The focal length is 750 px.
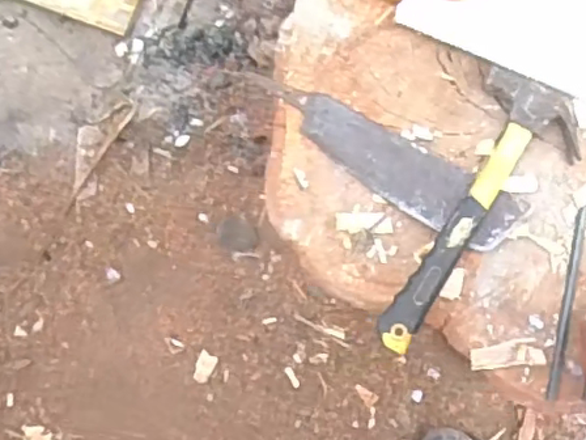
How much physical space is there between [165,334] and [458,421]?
0.508 meters

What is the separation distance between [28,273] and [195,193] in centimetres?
33.2

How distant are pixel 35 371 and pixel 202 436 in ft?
1.073

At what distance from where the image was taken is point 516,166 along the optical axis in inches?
24.84

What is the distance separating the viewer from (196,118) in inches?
51.92

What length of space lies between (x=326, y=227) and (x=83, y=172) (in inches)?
30.65

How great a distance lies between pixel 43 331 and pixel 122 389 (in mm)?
174

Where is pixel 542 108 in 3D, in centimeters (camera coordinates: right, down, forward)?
(21.3, -9.6, 61.8)

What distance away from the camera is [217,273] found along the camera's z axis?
50.62 inches

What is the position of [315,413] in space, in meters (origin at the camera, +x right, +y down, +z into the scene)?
(0.040, 0.320, 1.243)

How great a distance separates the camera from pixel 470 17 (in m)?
0.653

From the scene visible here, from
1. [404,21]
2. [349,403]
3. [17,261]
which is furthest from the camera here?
[17,261]

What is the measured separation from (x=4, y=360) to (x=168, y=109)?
0.537 metres

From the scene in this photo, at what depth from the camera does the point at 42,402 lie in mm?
1390

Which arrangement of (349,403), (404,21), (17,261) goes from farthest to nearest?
1. (17,261)
2. (349,403)
3. (404,21)

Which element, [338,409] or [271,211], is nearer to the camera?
[271,211]

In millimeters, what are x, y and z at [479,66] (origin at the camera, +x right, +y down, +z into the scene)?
(165, -137, 650)

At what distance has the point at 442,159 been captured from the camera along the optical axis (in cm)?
65.2

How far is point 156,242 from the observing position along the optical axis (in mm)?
1319

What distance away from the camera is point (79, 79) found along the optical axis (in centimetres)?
136.8

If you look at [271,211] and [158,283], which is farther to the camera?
[158,283]

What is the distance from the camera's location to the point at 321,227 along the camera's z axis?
684mm
